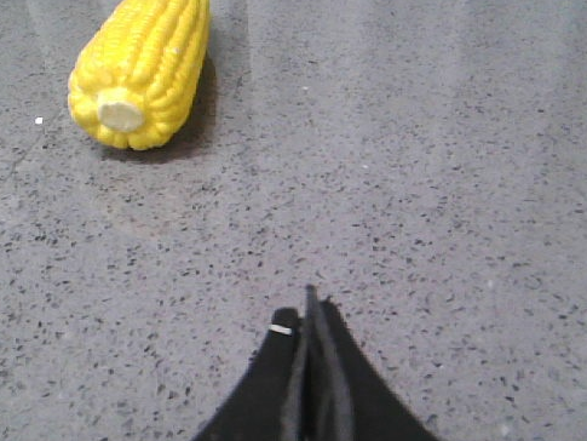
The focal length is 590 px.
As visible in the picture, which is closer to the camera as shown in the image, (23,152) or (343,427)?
(343,427)

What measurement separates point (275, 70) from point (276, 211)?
5.12 inches

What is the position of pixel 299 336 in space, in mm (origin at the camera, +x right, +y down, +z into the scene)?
(1, 19, 100)

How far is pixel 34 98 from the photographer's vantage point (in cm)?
30.7

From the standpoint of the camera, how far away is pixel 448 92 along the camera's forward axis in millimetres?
308

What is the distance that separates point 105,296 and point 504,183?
0.523 ft

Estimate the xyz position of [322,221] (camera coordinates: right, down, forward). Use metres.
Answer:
(0.011, 0.000, 0.225)

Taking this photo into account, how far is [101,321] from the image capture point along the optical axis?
187mm

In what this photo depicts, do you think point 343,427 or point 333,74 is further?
point 333,74

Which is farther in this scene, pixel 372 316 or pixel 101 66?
pixel 101 66

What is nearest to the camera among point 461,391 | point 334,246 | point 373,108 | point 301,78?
point 461,391

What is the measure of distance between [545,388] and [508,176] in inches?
4.14

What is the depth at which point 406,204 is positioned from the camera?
0.764 ft

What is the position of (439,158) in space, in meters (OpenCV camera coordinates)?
(0.064, -0.027, 0.259)

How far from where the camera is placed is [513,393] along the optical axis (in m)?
0.166

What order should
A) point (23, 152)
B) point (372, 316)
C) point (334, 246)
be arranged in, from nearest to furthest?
point (372, 316)
point (334, 246)
point (23, 152)

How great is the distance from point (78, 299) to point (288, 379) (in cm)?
12.7

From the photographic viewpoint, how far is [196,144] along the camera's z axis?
0.270 m

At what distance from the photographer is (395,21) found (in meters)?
0.394

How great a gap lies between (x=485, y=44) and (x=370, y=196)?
0.180 m

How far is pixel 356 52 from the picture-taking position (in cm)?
35.1

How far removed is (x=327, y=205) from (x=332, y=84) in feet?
0.360

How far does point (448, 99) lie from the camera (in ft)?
0.991
